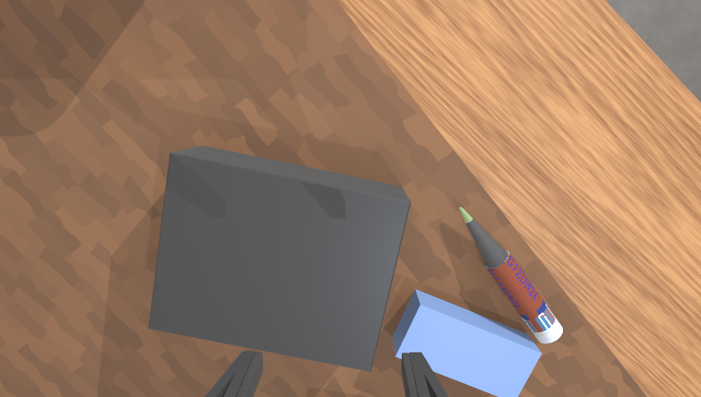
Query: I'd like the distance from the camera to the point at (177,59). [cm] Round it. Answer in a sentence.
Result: The distance between the lens and the point at (177,59) is 24 cm.
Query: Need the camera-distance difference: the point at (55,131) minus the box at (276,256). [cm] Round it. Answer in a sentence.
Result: Depth-wise, the point at (55,131) exceeds the box at (276,256) by 4 cm.
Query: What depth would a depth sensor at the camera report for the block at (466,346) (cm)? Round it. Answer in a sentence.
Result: The depth at the block at (466,346) is 25 cm.
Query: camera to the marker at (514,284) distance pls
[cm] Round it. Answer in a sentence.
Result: From the lens, the marker at (514,284) is about 25 cm away.
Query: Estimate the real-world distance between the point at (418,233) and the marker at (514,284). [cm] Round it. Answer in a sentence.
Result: The vector from the point at (418,233) to the marker at (514,284) has a length of 6 cm.
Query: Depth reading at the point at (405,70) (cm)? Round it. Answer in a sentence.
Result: The distance from the camera to the point at (405,70) is 25 cm.
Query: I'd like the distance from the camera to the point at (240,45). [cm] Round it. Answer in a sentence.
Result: The point at (240,45) appears at a camera distance of 24 cm.
